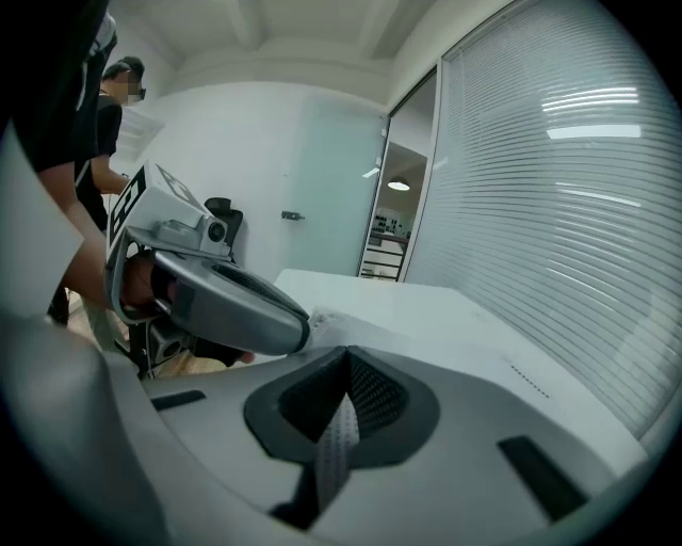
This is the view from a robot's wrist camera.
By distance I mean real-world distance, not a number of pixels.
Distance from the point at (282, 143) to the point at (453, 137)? 1437 mm
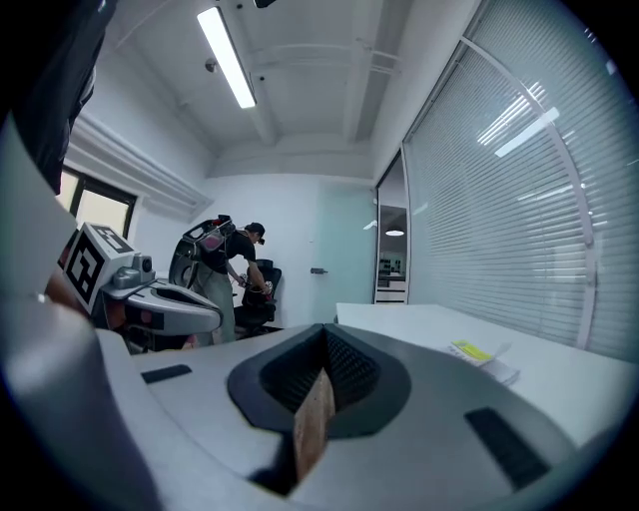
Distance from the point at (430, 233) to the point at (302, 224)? 1598 mm
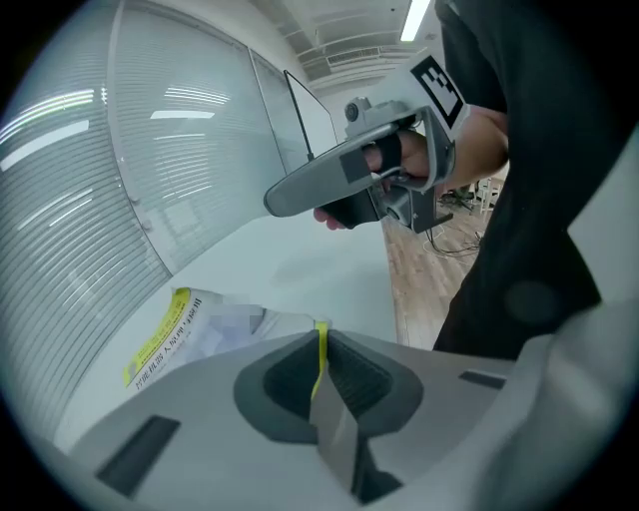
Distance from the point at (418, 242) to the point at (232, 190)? 2076 mm
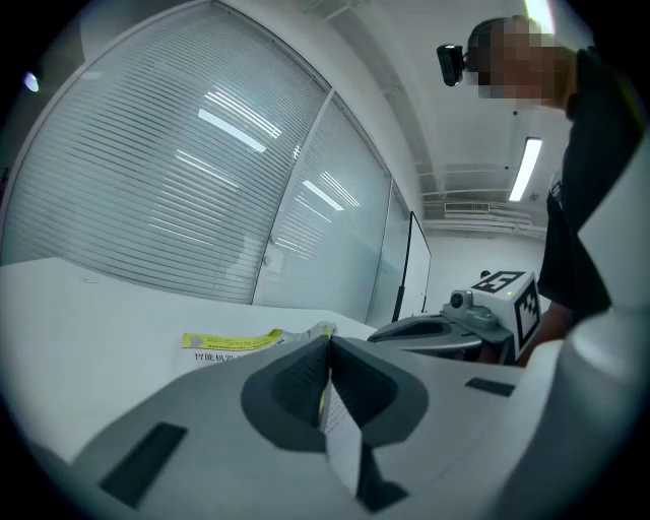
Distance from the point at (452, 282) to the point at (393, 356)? 3147 mm
